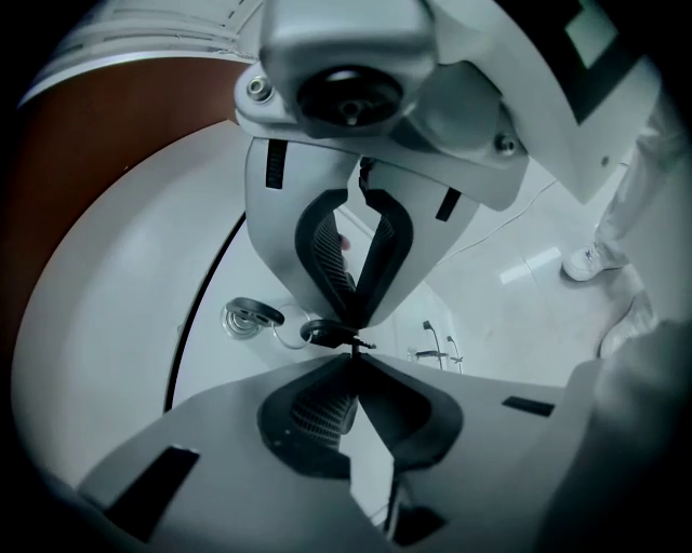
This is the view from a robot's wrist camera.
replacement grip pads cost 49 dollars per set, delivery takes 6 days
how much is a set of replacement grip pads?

a set of replacement grip pads costs 49 dollars.

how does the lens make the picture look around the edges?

dark and curved, like a fisheye

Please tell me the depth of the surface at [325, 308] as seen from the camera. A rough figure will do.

5 inches.

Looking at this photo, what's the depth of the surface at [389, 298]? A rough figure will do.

The depth is 4 inches.

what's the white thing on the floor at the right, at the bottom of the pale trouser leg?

a shoe

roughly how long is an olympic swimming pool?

an olympic swimming pool is 50 metres long.

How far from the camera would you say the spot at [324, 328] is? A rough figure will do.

Roughly 3 inches from the viewpoint.

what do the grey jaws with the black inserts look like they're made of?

they look like they're made of hard plastic.

